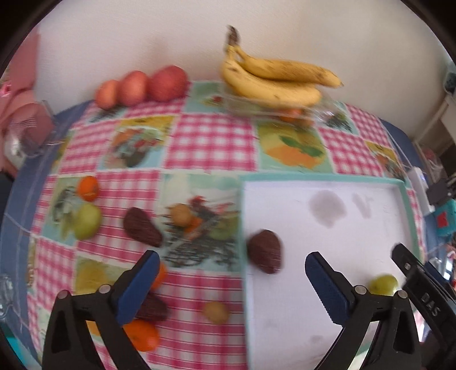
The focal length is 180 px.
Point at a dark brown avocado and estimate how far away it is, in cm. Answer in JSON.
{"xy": [265, 252], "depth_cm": 15.3}
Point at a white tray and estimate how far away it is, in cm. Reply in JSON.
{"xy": [313, 178], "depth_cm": 19.0}
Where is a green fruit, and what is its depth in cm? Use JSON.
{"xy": [87, 221], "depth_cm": 15.4}
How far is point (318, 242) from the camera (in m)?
0.181
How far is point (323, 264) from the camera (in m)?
0.086
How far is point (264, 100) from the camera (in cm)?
20.5
